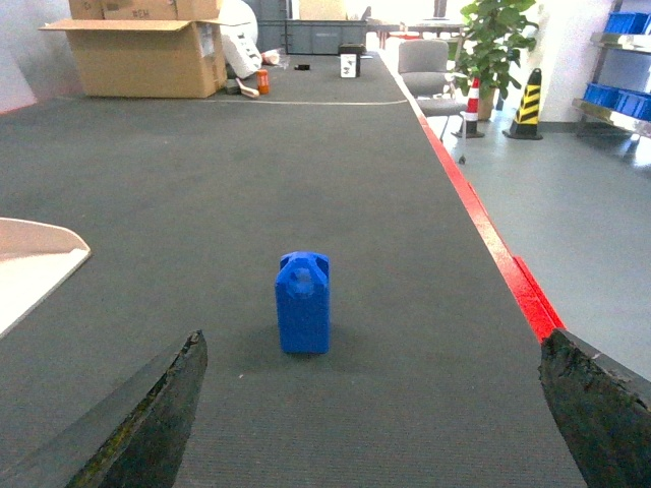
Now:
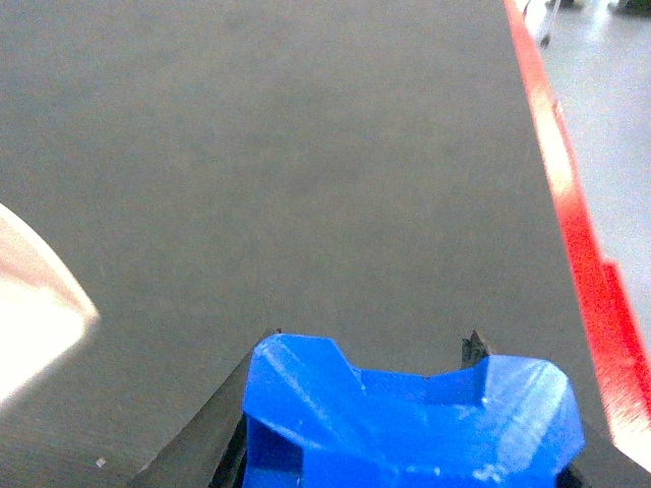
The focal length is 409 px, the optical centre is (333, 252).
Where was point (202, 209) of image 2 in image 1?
[257, 255]
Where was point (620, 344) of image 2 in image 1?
[529, 291]
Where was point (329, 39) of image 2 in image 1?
[309, 160]
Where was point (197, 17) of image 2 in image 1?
[211, 155]
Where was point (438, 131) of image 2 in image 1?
[397, 203]
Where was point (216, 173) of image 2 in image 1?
[258, 237]
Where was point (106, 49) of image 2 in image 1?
[152, 178]
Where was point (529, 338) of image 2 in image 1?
[476, 293]
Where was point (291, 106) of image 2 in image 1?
[296, 199]
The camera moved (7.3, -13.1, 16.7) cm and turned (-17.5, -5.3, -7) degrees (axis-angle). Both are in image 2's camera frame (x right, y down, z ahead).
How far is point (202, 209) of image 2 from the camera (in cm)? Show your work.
Match in image 1: (257, 255)
Lens distortion: small
Without the rotation = (257, 255) rotated by (17.5, 5.3, 7) degrees = (301, 120)
Shift in x = 301 - 202 = 99 px
Pixels from centre = 301 - 333 = -32 px
Depth = (focal length × move right - pixels from centre × move ahead) / shift = (409 × 7.3 - (-32) × 16.7) / 99 = (2985.7 - (-534.4)) / 99 = 3520.1 / 99 = 35.6 cm
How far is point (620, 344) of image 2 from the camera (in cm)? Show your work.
Match in image 1: (529, 291)
Lens distortion: small
Without the rotation = (529, 291) rotated by (17.5, 5.3, 7) degrees = (581, 192)
Shift in y = 192 - 344 = -152 px
Pixels from centre = 192 - 252 = -60 px
Depth = (focal length × move down - pixels from centre × move ahead) / shift = (409 × (-13.1) - (-60) × 16.7) / (-152) = (-5357.9 - (-1002)) / (-152) = -4355.9 / (-152) = 28.7 cm
